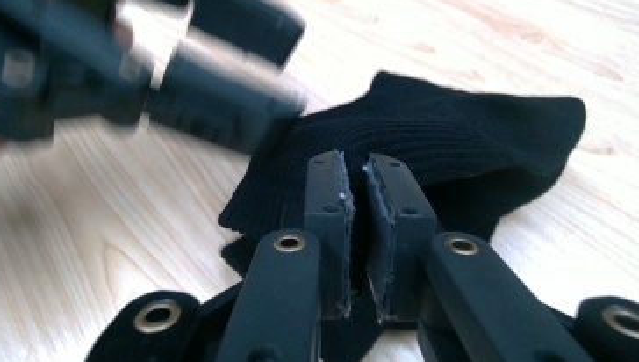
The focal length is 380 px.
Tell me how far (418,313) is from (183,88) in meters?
0.079

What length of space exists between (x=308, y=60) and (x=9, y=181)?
0.615ft

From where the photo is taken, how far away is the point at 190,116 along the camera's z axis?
0.107 meters

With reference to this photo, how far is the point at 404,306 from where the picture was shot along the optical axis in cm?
7.9

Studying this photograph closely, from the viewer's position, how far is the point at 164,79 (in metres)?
0.098

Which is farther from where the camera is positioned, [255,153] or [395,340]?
[395,340]

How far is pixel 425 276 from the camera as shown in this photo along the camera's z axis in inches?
2.91

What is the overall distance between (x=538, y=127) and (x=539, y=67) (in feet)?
0.325

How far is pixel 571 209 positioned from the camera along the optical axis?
18.1cm

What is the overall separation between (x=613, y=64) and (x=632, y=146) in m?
0.068

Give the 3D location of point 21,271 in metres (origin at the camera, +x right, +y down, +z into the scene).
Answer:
(-0.140, 0.043, 0.181)

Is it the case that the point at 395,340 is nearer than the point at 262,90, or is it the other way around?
the point at 262,90

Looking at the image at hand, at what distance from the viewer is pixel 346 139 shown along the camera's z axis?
116mm

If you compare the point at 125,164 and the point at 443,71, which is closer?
the point at 125,164

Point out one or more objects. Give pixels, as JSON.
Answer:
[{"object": "cloth", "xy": [478, 137]}]

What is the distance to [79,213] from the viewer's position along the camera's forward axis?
0.197 metres

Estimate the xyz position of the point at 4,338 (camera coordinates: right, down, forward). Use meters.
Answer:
(-0.134, 0.067, 0.164)

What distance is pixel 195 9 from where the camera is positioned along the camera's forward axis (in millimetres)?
142
